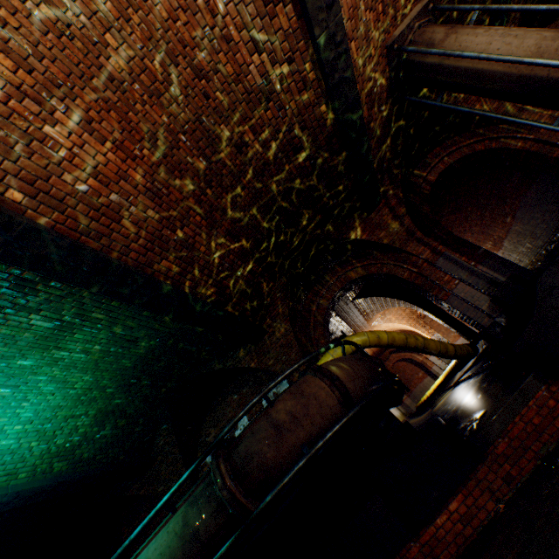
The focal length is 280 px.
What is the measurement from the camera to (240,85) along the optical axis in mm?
4238

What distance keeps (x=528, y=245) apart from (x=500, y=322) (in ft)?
27.0

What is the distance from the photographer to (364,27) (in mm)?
4918

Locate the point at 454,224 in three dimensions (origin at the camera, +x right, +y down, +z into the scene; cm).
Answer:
(839, -262, 1339)

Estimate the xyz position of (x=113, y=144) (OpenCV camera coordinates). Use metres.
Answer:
(-2.17, -1.76, 3.65)

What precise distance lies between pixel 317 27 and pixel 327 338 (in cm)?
744

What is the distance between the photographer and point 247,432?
14.0 feet

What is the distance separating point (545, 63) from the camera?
418cm

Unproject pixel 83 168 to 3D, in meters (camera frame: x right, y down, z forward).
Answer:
(-2.47, -1.40, 3.52)

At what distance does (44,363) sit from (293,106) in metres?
6.19

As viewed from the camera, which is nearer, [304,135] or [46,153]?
[46,153]

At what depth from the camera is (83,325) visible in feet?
15.4

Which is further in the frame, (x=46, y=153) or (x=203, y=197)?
(x=203, y=197)

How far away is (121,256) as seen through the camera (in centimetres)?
429

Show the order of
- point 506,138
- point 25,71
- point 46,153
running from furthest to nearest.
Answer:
1. point 506,138
2. point 46,153
3. point 25,71

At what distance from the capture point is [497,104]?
8.22 m

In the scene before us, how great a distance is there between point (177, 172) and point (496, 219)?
1346 cm

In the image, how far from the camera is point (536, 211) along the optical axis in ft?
34.1

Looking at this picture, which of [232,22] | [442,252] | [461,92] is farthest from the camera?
[442,252]

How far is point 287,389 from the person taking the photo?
4.58 meters

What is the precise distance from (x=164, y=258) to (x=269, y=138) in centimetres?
286

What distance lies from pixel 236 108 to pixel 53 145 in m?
2.55
